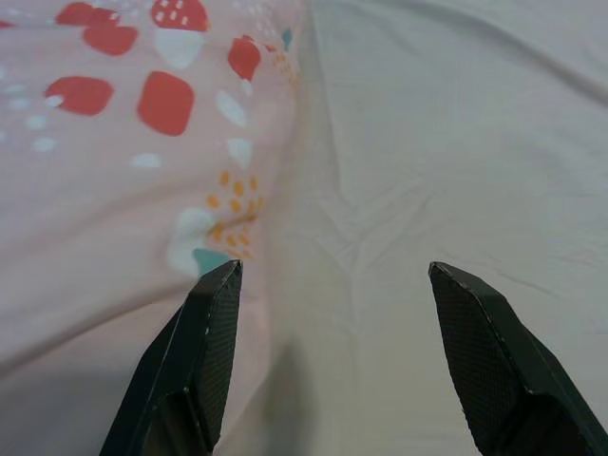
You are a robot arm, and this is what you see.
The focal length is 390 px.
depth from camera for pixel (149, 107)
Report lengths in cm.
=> 16 centimetres
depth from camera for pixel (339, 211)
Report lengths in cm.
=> 23 centimetres
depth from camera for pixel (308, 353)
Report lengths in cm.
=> 17 centimetres
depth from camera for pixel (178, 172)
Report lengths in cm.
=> 16 centimetres
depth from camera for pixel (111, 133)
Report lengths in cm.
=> 15 centimetres
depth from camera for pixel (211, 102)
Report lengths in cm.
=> 19 centimetres
